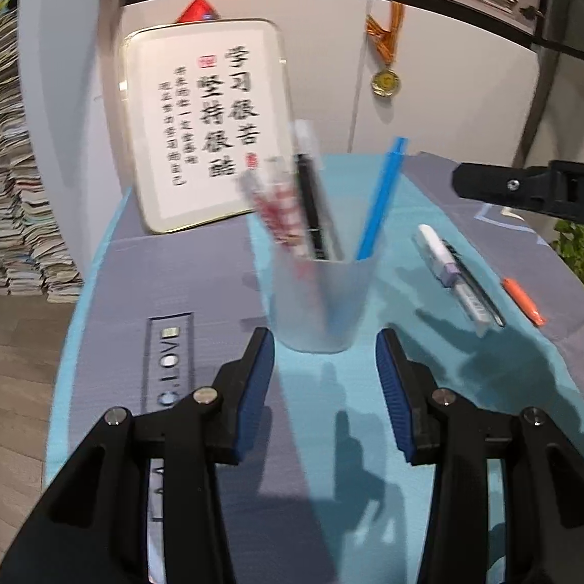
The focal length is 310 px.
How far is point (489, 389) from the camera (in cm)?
21.1
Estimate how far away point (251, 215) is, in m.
0.352
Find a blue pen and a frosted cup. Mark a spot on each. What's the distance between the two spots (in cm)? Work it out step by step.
Blue pen: at (373, 216), depth ≈ 18.3 cm
Frosted cup: at (317, 299), depth ≈ 18.5 cm
Offset across the image ≈ 5.9 cm
Depth offset = 18.5 - 18.3 = 0.2 cm
Distance = √(offset across the image² + depth offset²) = √(5.9² + 0.2²) = 5.9 cm
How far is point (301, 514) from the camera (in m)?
0.136
